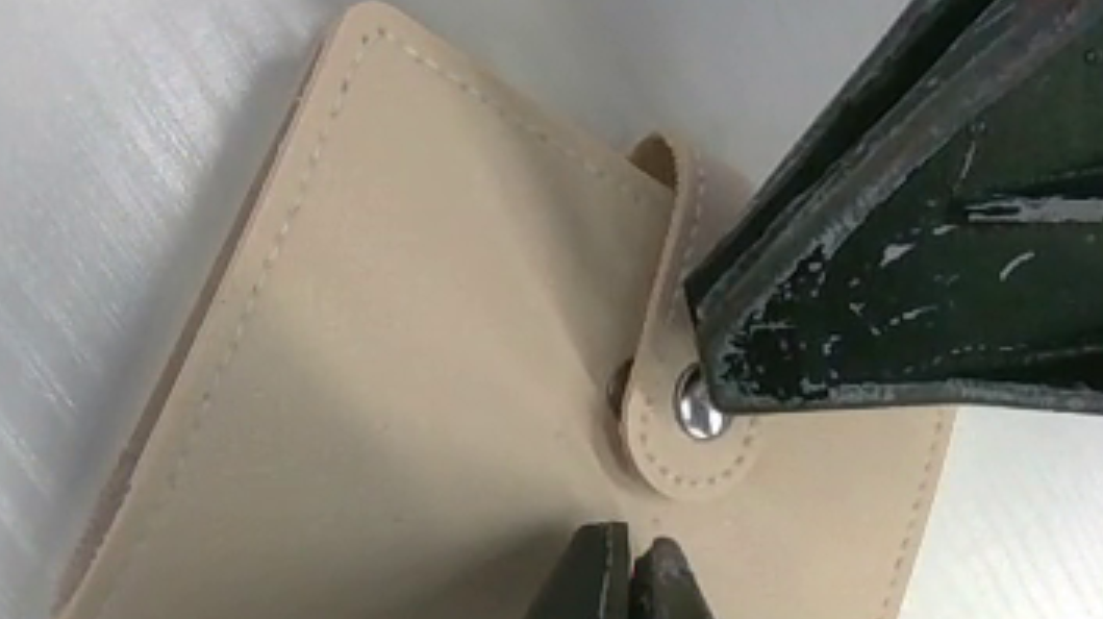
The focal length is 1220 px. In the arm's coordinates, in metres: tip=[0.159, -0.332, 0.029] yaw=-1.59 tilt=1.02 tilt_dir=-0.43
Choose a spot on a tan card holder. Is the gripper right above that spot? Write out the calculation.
Tan card holder: at (382, 432)
Going straight down, the gripper lands at: (554, 557)
Offset right in the image ≈ -0.030 m
Offset up in the image ≈ 0.017 m
Image right, in the arm's axes = (cos(yaw), sin(yaw)) = (cos(-1.59), sin(-1.59)) = (-0.019, -1.000)
Image up, in the arm's axes = (-sin(yaw), cos(yaw)) = (1.000, -0.019)
Move = offset right × image right + offset up × image up = -0.030 × (-0.019, -1.000) + 0.017 × (1.000, -0.019) = (0.018, 0.030) m
Goal = tip + move = (0.159, -0.332) + (0.018, 0.030) = (0.177, -0.302) m
Length of the move = √(0.018² + 0.030²) = 0.035 m
Lined up (within 0.02 m)? 0.035 ≥ 0.02, so no
